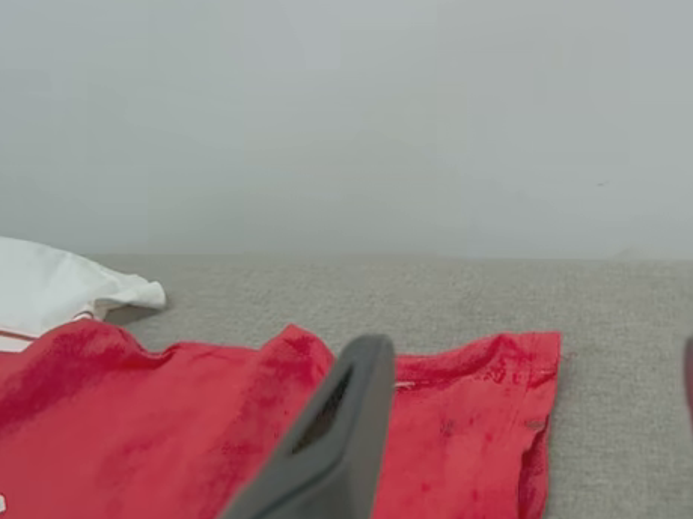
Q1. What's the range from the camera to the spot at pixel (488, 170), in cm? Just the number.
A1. 60.9

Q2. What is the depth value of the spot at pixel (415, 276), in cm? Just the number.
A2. 44.7

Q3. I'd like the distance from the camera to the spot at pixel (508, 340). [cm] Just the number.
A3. 32.5

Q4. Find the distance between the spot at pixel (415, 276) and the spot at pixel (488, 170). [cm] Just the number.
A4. 19.8

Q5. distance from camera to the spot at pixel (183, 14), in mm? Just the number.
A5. 629

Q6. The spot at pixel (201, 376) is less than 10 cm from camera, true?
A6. No

